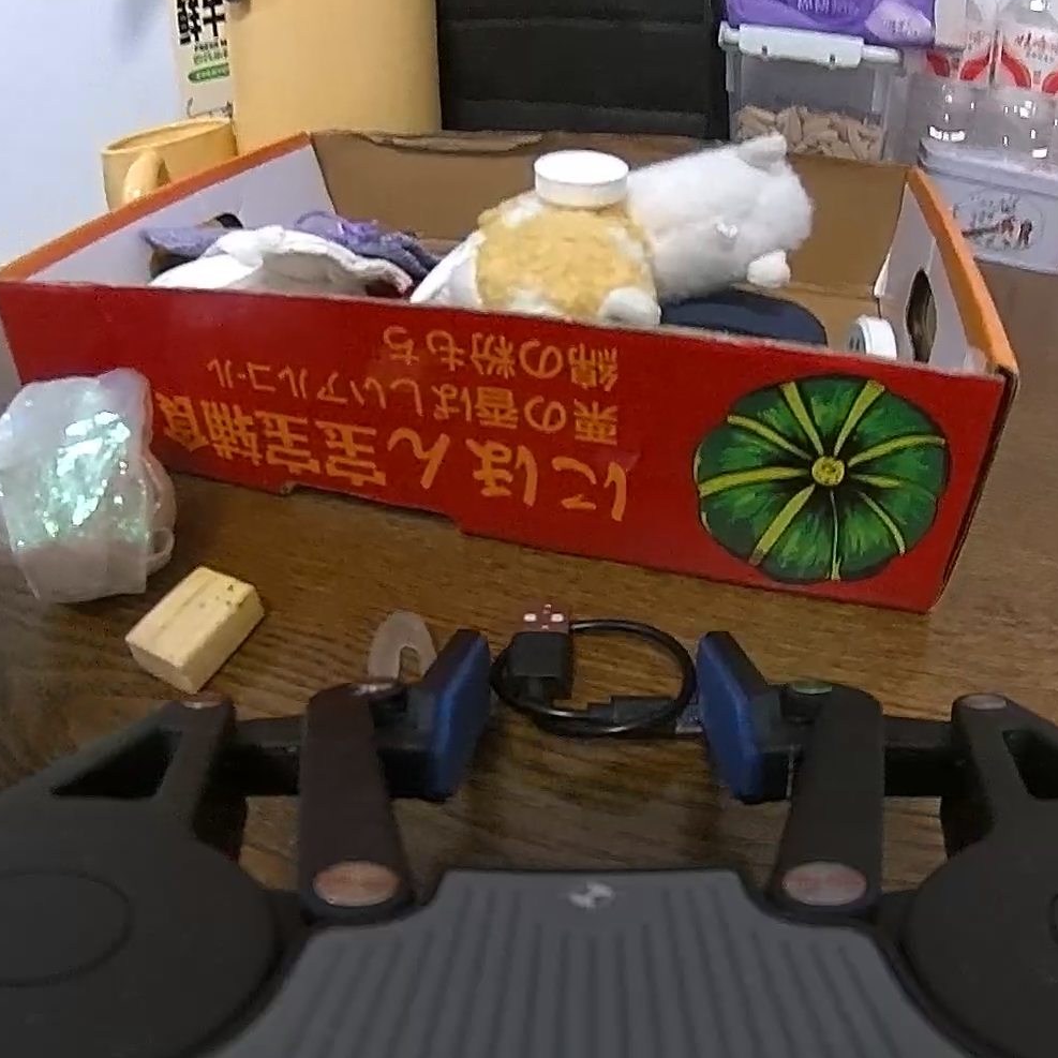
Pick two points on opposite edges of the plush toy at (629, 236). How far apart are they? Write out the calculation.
Real span ≈ 12.1 cm
Edges: (451, 251), (810, 222)
Span in pixels = sqrt((810 - 451)^2 + (251 - 222)^2) = 360 px
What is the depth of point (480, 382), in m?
0.19
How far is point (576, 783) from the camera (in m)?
0.16
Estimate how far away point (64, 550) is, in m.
0.17
